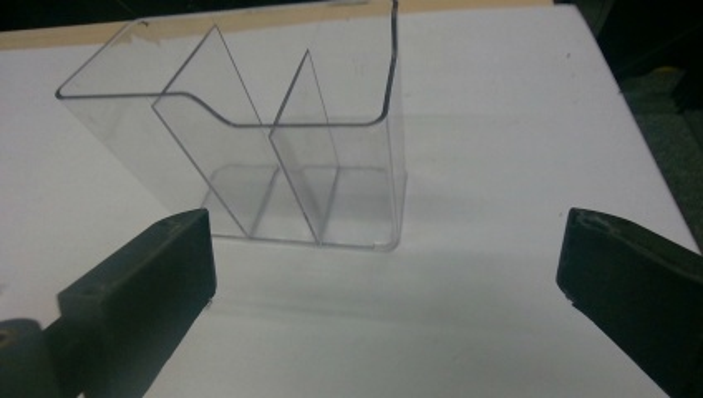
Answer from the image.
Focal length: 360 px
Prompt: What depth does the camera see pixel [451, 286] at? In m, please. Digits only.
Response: 0.172

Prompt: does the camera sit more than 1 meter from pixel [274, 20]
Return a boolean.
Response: False

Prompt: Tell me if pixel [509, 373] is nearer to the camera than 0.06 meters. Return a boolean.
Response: False

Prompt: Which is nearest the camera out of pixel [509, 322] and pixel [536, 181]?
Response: pixel [509, 322]

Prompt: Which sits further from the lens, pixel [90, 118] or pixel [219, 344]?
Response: pixel [219, 344]

